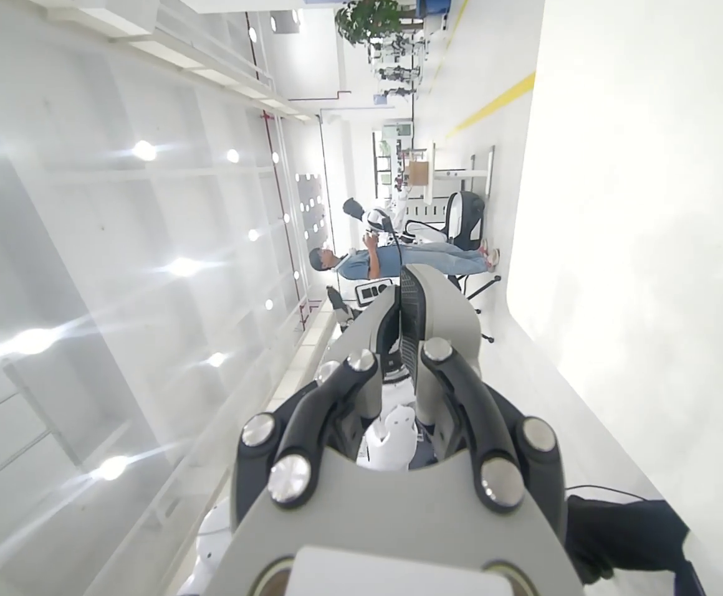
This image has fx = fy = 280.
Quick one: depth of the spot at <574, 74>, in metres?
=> 0.32
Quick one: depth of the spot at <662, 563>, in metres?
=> 0.59
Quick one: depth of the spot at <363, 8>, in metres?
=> 3.96
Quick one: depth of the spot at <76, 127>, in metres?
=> 3.49
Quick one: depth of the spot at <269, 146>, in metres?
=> 6.28
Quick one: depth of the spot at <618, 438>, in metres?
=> 0.28
